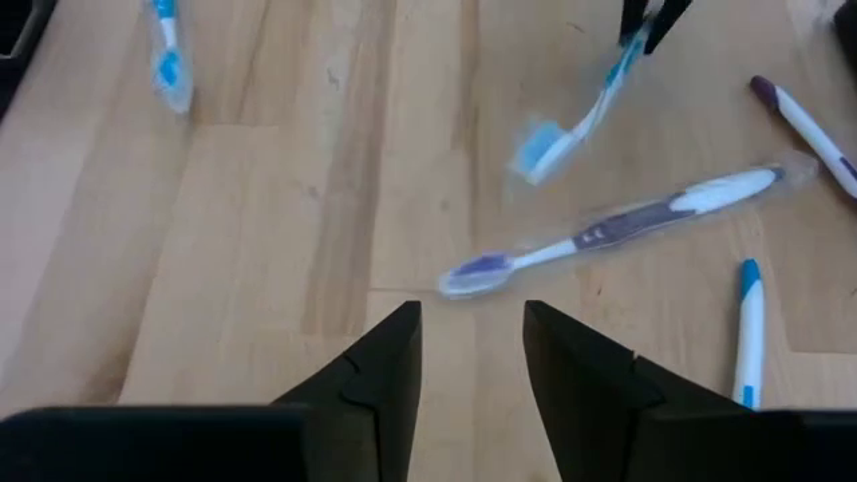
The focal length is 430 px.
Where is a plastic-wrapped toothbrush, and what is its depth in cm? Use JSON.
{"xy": [480, 276], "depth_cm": 19.2}
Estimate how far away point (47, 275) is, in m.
0.185
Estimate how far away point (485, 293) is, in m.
0.191
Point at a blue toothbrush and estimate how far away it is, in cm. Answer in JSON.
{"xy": [170, 72], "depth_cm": 20.0}
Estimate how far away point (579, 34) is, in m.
0.245
